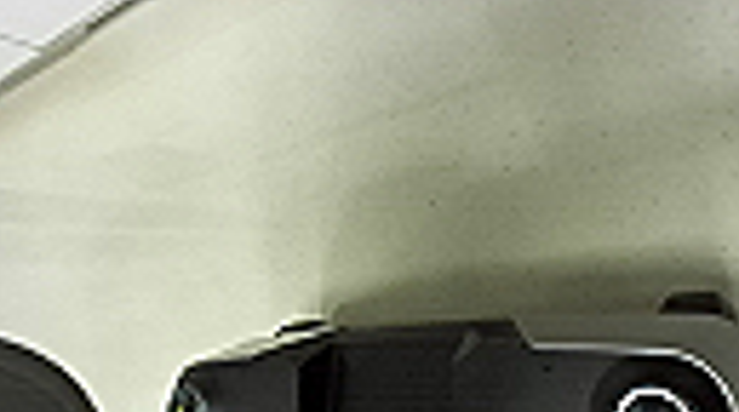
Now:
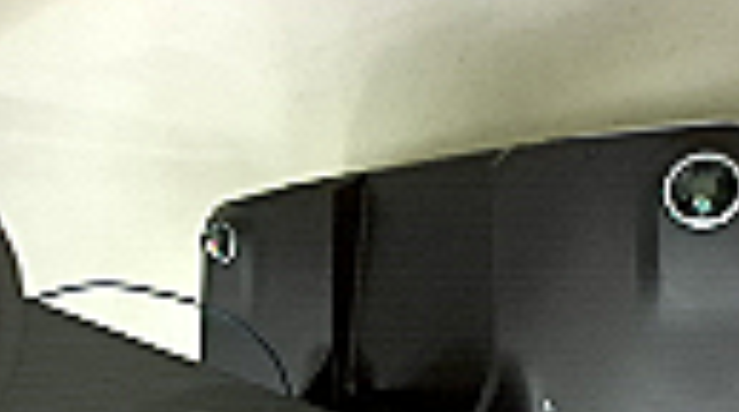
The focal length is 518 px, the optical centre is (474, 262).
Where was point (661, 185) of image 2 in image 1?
out of view
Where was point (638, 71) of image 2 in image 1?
[602, 227]
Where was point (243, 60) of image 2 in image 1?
[224, 186]
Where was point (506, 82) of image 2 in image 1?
[477, 228]
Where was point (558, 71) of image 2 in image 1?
[526, 221]
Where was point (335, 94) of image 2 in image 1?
[312, 226]
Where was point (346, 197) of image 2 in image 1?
[313, 371]
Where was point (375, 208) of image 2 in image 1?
[342, 380]
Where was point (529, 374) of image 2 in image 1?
out of view
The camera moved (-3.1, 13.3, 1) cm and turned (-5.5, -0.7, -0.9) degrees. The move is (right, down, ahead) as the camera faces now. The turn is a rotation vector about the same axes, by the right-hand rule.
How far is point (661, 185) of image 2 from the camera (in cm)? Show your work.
Same point in image 1: out of view, so can't triangulate
Estimated depth ~ 38.0 cm
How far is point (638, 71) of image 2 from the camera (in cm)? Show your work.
Same point in image 1: (602, 227)
Lens distortion: small
Corrected for the turn = (602, 227) rotated by (5.5, 0.7, 0.9) degrees = (611, 178)
Shift in y = 178 - 71 = 107 px
Pixels from centre = 178 - 262 = -84 px
Depth = (focal length * move down - pixels from centre * move ahead) / shift = (518 * 13.3 - (-84) * 1) / 107 = (6889.4 - (-84)) / 107 = 6973.4 / 107 = 65.2 cm
